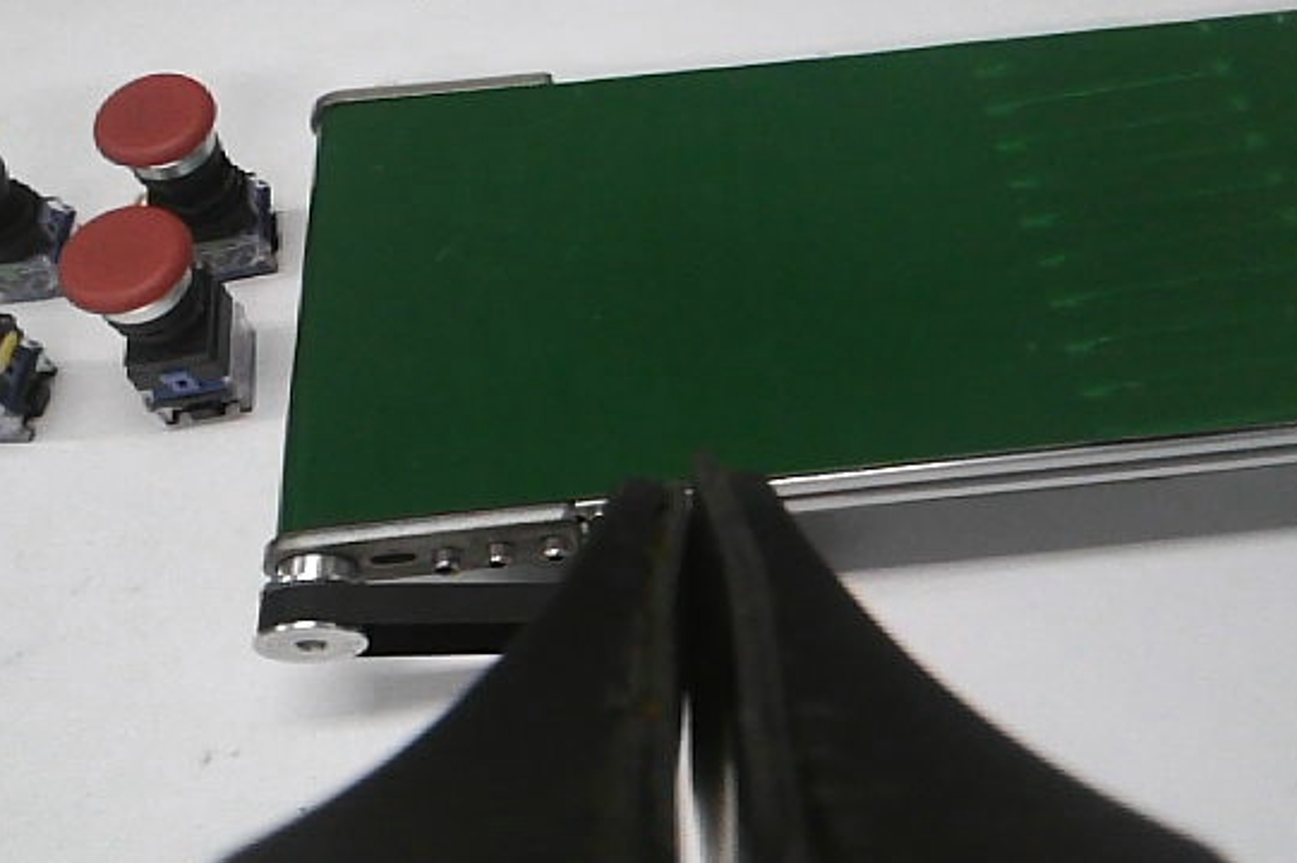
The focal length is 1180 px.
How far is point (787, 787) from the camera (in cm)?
6.1
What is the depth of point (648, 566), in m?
0.091
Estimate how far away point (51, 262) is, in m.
0.420
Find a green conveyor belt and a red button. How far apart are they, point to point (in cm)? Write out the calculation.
Green conveyor belt: at (1151, 231), depth ≈ 35.0 cm
Red button: at (157, 121), depth ≈ 37.8 cm
Difference in the image plane ≈ 30.7 cm
Depth difference = 37.8 - 35.0 = 2.8 cm
Total distance = sqrt(difference in the image plane^2 + depth difference^2) = sqrt(30.7^2 + 2.8^2) = 30.8 cm
